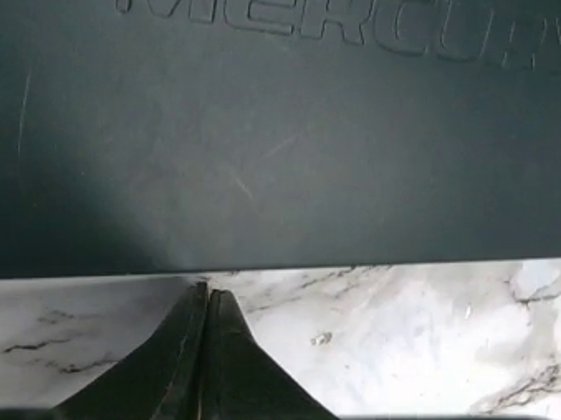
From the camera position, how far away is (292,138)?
0.129 m

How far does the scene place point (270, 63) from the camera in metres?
0.121

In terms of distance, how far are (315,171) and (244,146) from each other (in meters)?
0.017

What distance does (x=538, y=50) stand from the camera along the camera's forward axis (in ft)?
0.479

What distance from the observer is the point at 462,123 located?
0.472 ft

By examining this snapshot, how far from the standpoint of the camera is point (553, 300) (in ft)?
0.704

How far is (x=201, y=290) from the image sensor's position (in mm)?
141

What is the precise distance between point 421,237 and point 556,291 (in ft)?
0.291

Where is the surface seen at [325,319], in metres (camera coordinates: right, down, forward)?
(0.012, 0.029, 0.172)

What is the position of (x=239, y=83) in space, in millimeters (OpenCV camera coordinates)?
(-8, -23, 120)

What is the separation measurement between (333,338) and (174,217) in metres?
0.068

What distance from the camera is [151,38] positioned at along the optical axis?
0.112m

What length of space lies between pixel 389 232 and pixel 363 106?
30 mm

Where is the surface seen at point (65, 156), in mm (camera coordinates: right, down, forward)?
(-39, -10, 114)

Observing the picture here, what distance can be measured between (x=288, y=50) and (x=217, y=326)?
0.173 feet

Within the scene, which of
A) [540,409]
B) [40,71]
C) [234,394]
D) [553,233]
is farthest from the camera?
[540,409]

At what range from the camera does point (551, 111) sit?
152 mm

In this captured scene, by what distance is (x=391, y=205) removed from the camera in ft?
0.471

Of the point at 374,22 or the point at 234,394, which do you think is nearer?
the point at 234,394

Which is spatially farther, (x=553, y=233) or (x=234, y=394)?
(x=553, y=233)

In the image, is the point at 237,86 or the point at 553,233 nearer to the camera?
the point at 237,86

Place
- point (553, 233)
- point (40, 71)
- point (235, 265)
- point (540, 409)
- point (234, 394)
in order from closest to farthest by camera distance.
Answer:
point (234, 394)
point (40, 71)
point (235, 265)
point (553, 233)
point (540, 409)

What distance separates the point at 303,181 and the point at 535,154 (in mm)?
58
